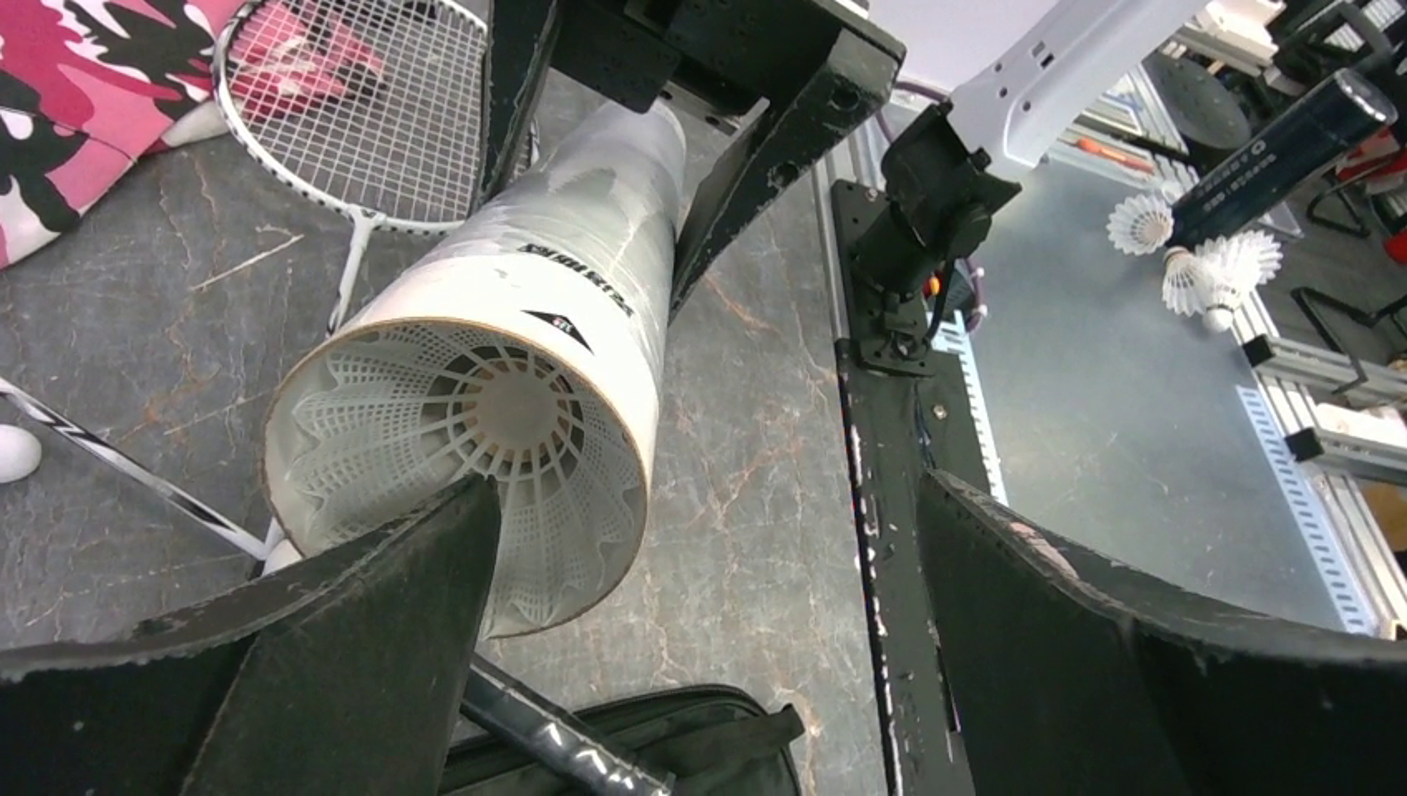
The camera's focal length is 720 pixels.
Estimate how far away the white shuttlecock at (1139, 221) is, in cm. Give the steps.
True size ~ 6.5 cm
Opposite edges: (1139, 194), (1139, 254)
Size in pixels = 254 - 194 = 60 px
Depth = focal length * true size / size in pixels = 720 * 6.5 / 60 = 78.0 cm
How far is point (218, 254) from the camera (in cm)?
41.1
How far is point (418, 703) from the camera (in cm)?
10.7
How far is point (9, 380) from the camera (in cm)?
34.3
